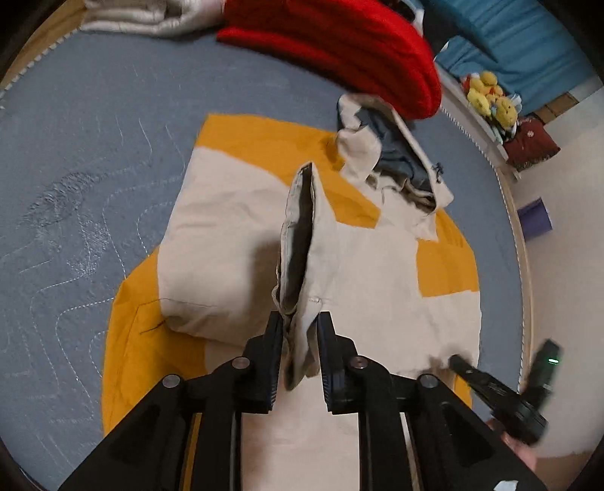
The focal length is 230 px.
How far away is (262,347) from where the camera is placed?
87mm

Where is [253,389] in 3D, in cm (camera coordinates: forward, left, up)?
(6.6, 1.5, -4.4)

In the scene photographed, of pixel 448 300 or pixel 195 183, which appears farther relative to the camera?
pixel 448 300

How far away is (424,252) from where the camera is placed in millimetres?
335

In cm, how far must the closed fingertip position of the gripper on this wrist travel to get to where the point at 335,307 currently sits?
13.4

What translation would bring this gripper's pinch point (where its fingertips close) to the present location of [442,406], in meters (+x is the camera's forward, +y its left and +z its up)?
(-0.081, -0.044, -0.012)

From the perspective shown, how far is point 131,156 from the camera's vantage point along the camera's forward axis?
8.68 inches

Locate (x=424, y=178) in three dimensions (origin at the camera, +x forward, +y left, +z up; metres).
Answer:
(0.342, -0.214, 0.132)

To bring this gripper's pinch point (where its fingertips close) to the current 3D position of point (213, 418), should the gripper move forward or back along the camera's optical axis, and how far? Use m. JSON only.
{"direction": "back", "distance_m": 0.082}

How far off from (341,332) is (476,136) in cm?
127.6

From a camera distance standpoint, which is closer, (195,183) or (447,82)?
(195,183)

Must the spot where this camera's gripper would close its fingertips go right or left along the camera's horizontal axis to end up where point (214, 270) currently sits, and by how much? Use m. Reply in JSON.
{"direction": "left", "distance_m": 0.079}

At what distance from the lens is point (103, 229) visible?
18.8 centimetres

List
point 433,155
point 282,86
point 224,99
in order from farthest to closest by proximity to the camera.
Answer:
1. point 433,155
2. point 282,86
3. point 224,99

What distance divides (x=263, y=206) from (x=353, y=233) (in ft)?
0.407

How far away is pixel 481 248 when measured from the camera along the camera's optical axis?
520 mm

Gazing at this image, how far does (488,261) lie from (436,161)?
334 millimetres

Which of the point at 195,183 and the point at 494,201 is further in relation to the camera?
the point at 494,201

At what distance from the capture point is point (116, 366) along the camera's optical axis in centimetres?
14.6

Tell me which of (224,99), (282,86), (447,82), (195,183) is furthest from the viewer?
(447,82)

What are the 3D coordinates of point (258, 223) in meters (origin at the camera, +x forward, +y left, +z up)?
(0.236, 0.043, 0.033)

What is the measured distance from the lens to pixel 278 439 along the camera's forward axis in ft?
0.604

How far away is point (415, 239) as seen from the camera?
1.104ft

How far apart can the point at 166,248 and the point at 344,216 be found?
0.213m

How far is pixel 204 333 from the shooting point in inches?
7.57

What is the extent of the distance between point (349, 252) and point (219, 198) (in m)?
0.166

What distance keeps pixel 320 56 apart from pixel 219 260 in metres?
0.506
